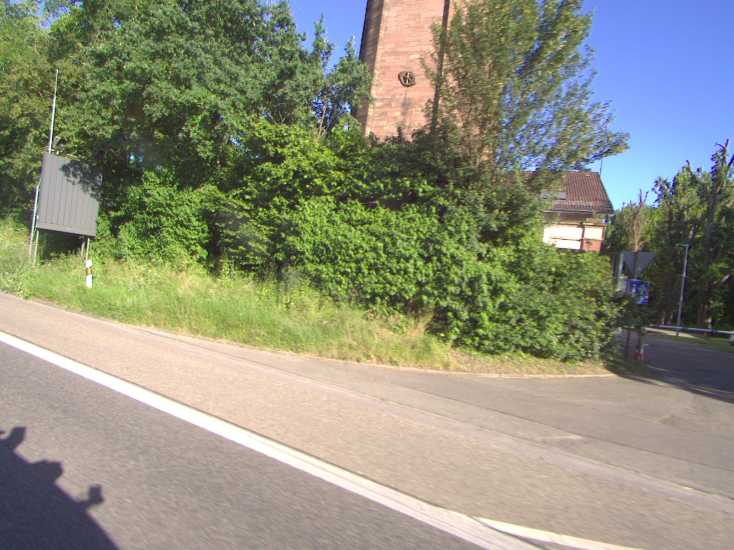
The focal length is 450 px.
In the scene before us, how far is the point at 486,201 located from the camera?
10.7 metres

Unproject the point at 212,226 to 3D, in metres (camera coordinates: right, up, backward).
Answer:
(-5.50, 1.67, -15.94)

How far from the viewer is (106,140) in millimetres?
17840

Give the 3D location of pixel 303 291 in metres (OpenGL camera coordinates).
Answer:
(-1.67, -0.41, -11.64)

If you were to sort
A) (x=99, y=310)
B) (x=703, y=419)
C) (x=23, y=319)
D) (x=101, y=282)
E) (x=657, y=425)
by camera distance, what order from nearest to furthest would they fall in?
(x=657, y=425) → (x=703, y=419) → (x=23, y=319) → (x=99, y=310) → (x=101, y=282)

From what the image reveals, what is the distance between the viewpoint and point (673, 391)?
31.0 ft

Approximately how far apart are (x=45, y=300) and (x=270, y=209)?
7.02 metres

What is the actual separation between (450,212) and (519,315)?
2613 mm

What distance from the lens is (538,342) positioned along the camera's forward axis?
32.0 ft

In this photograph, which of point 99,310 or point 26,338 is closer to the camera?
point 26,338

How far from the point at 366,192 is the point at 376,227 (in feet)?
3.79

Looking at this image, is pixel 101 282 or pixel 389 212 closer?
pixel 389 212

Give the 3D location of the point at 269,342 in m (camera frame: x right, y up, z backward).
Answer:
(-2.05, -1.37, -9.41)

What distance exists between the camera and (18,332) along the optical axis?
26.0ft

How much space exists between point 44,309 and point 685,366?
18.1 metres

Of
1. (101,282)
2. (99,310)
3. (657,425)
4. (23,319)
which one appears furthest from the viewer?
(101,282)

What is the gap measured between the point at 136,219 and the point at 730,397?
62.1 feet

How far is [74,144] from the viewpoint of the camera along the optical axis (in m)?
18.4

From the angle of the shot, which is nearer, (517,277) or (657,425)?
(657,425)

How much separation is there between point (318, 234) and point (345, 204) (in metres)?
1.05

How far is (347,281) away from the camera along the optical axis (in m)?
11.1

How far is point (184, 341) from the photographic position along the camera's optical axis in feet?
30.8

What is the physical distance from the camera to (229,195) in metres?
15.3
